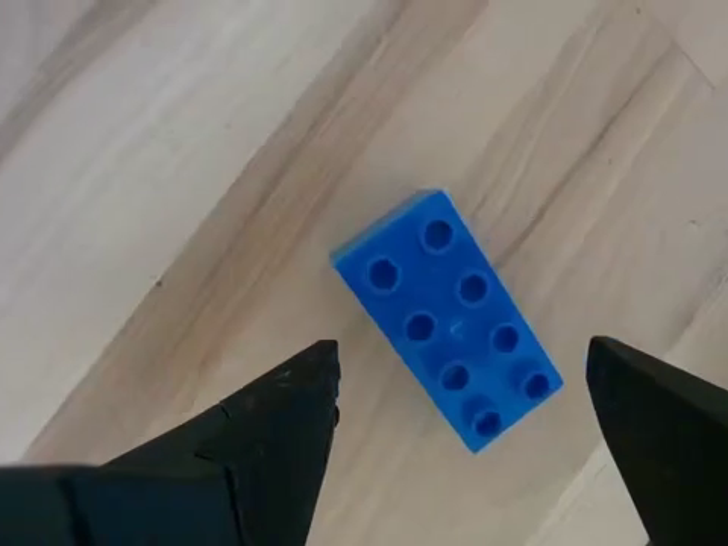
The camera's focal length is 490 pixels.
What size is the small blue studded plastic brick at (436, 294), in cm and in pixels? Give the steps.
Physical size ≈ 6.5 cm
Edges: (382, 219), (524, 414)
Apparent size = sqrt((524 - 382)^2 + (414 - 219)^2) = 241 px
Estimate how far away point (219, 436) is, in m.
0.064
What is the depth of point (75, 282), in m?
0.120
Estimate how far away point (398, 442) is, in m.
0.149
